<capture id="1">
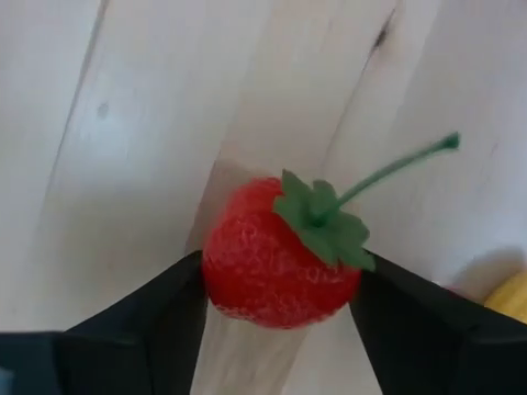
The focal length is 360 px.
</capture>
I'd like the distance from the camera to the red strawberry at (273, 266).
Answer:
Its depth is about 3.2 inches.
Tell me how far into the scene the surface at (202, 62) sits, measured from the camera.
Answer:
I'd estimate 4.0 inches.
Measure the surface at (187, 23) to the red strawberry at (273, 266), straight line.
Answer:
Looks like 2.8 inches.
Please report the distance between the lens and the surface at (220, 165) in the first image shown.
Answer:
About 4.2 inches from the camera.
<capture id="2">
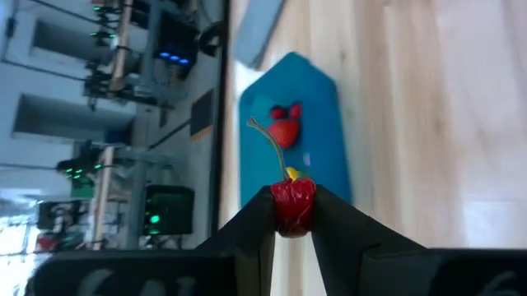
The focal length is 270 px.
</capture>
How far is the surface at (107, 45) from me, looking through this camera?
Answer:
It's about 132.1 inches away.
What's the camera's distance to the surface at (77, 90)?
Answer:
Roughly 145.3 inches from the viewpoint.
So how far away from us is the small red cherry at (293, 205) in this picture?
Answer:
I'd say 3.8 inches.
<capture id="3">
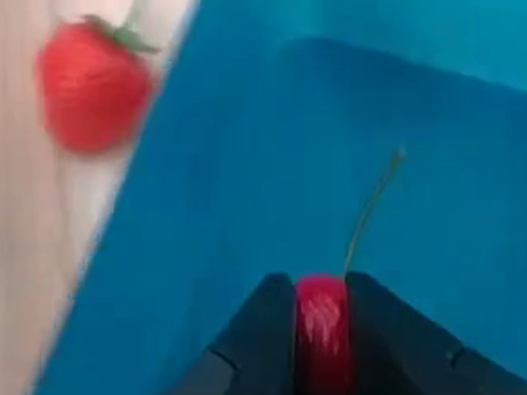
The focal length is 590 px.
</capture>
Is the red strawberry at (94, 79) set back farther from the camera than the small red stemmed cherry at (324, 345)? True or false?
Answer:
True.
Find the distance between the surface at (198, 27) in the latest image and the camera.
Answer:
6.4 inches or so.
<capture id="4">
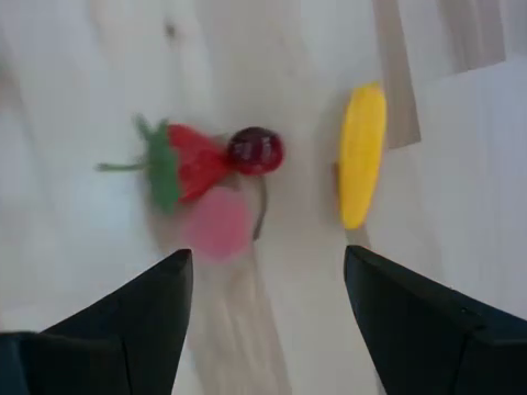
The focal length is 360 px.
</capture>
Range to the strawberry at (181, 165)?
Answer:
Maybe 5.3 inches.
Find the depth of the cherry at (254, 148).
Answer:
The depth is 5.7 inches.
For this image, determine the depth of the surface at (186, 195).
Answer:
Roughly 5.5 inches.
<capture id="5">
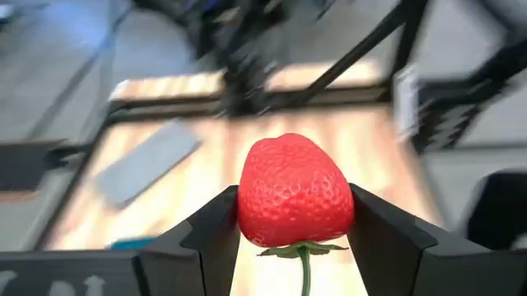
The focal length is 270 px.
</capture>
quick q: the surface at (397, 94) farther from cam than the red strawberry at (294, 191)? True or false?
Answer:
True.
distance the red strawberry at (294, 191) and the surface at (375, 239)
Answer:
About 1.1 inches, straight-line.
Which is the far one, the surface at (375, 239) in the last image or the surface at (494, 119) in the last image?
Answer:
The more distant is the surface at (494, 119) in the last image.
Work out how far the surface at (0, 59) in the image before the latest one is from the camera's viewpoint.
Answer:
It's 5.9 inches away.
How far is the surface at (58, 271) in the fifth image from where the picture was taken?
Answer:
It's roughly 1.4 inches from the lens.
